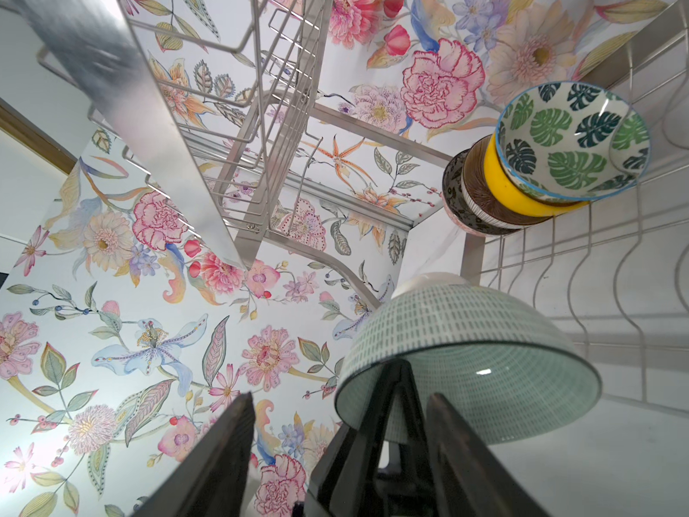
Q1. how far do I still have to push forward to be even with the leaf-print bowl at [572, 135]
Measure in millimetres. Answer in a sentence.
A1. Projected onto the approach axis, the distance from the fingertips to the leaf-print bowl at [572, 135] comes to 251 millimetres.

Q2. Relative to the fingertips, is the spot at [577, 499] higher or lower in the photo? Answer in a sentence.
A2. The spot at [577, 499] is lower in the photo.

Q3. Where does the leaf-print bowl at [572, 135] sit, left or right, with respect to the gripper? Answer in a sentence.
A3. Horizontally, the leaf-print bowl at [572, 135] is offset from the gripper to the right.

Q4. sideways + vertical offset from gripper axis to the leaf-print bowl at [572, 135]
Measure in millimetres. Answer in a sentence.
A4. To center the leaf-print bowl at [572, 135] on the tool axis, the gripper moves 238 millimetres to the right and 52 millimetres up.

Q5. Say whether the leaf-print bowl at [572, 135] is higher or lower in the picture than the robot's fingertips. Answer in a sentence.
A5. The leaf-print bowl at [572, 135] is higher in the picture.

